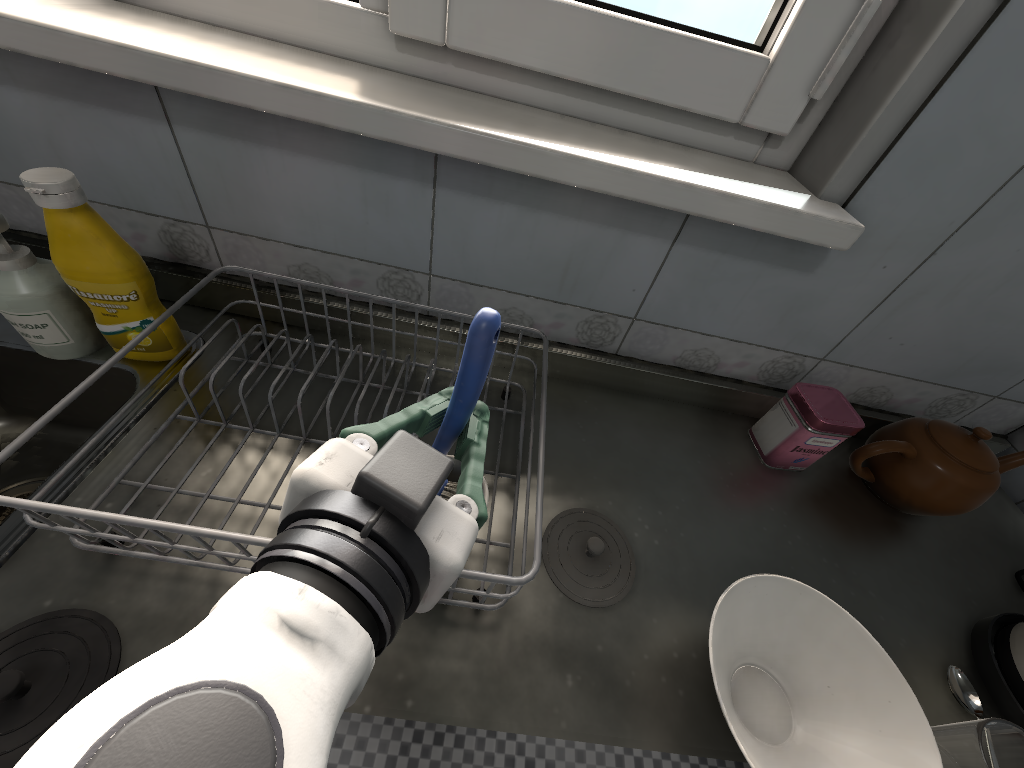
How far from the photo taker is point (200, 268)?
58.1cm

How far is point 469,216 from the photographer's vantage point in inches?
19.49

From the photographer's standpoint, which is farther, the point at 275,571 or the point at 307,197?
the point at 307,197

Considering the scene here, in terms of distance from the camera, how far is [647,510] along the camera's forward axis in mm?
517

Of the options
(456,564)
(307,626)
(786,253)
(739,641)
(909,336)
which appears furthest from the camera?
(909,336)

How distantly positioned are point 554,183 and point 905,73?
0.340 m

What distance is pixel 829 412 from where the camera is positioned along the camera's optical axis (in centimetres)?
54.2

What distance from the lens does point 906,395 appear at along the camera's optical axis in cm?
64.4

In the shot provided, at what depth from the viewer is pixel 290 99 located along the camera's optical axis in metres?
0.377

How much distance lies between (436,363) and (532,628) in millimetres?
352

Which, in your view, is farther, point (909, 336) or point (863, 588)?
point (909, 336)

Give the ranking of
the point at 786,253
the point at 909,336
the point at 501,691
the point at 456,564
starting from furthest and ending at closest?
1. the point at 909,336
2. the point at 786,253
3. the point at 501,691
4. the point at 456,564

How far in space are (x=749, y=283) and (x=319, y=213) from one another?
566mm

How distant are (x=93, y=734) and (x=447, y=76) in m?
0.585

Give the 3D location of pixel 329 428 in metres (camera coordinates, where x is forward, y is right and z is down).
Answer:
(0.448, -0.205, 0.050)

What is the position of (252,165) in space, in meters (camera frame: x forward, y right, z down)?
(0.473, -0.308, -0.259)

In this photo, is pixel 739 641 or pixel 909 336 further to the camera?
pixel 909 336

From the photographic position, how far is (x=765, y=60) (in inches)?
16.59

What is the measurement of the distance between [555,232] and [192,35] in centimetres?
43.3

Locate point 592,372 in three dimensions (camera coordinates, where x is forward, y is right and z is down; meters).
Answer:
(0.637, 0.129, -0.018)

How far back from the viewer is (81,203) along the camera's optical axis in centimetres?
39.4

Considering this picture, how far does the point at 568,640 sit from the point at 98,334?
2.224 ft

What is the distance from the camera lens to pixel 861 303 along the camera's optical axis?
1.753 feet
